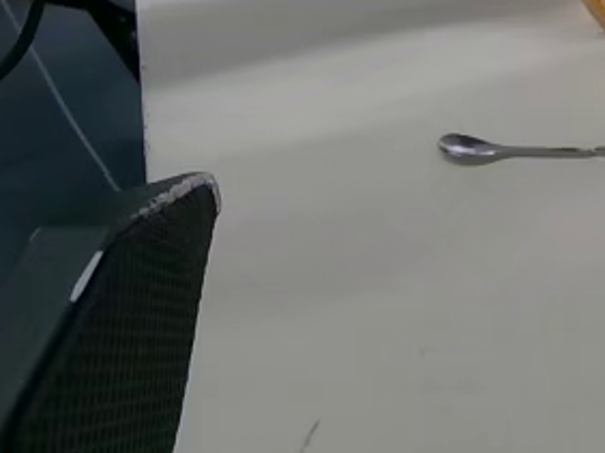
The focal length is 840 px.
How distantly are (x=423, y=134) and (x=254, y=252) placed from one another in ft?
0.311

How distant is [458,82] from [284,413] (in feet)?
0.605

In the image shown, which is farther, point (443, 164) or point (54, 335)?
point (443, 164)

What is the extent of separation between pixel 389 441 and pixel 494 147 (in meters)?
0.142

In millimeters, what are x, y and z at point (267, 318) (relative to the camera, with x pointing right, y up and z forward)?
(-11, -32, 307)

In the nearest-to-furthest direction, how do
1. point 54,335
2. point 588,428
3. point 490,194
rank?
point 54,335 → point 588,428 → point 490,194

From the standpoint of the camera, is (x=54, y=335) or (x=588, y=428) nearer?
(x=54, y=335)

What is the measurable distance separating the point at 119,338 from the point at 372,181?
0.908ft

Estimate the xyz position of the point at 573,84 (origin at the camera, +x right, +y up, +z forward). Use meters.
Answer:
(0.129, 0.067, 0.385)

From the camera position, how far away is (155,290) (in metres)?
0.085

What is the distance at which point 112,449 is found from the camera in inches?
3.02

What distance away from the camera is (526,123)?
1.206ft

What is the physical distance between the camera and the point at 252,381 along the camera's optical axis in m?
0.291

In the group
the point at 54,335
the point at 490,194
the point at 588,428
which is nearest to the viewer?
the point at 54,335

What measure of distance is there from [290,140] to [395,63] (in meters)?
0.072

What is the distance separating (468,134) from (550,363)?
0.118 metres

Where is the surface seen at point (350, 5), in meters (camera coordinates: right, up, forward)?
(0.025, 0.117, 0.438)

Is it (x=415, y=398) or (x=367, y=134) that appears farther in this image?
(x=367, y=134)

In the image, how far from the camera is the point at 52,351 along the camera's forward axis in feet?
0.220

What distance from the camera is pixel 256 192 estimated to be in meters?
0.349

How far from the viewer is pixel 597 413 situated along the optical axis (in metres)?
0.273

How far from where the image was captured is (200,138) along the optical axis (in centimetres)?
37.2

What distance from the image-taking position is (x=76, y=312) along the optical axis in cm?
7.0
